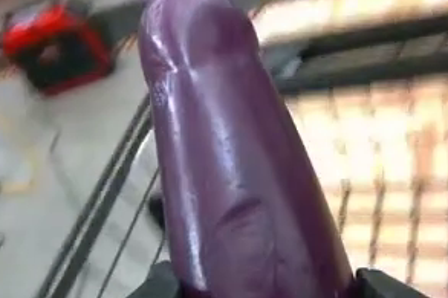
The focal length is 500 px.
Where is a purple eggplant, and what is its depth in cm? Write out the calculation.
Location: (246, 213)
Endpoints: (165, 220), (322, 193)
Size in the image = √((322 - 165)² + (220 - 193)²) = 159 px
Real size ≈ 3.2 cm
Distance from the camera = focal length × real size / size in the image = 500 × 3.2 / 159 = 10.1 cm
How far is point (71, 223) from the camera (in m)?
1.916
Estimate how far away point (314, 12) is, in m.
0.542
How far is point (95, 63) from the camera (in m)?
2.504
